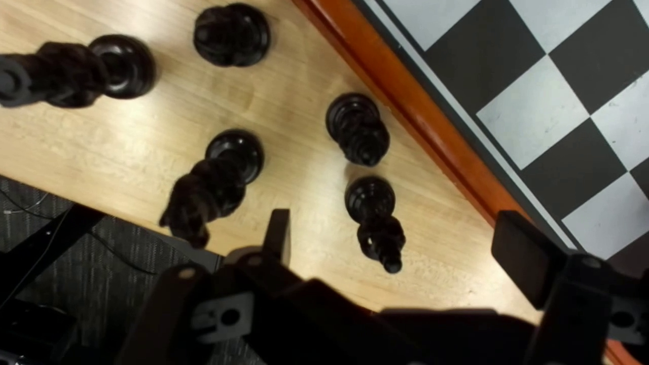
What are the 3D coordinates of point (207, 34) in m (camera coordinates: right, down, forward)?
(-0.038, -0.048, 0.121)

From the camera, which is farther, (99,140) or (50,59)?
(99,140)

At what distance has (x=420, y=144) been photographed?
0.622 ft

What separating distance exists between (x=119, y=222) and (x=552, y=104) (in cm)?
141.4

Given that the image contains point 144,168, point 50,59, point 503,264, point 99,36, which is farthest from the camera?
point 144,168

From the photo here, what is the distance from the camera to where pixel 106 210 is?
0.22m

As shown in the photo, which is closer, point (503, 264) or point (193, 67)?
point (503, 264)

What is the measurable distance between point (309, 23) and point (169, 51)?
0.07 metres

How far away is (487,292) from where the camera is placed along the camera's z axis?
0.24 meters

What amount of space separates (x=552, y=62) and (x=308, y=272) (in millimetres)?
171

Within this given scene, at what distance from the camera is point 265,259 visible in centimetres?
11.5

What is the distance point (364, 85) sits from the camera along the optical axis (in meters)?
0.19

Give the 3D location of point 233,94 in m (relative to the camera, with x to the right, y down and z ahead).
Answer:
(-0.047, -0.046, 0.191)

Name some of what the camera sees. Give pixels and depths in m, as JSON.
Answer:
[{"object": "table", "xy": [299, 187], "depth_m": 0.210}]

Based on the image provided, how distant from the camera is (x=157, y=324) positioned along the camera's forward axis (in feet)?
0.28

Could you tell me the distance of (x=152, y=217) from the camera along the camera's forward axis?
0.712 feet

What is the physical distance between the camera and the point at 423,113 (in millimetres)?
181

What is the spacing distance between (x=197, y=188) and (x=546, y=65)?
16.1cm
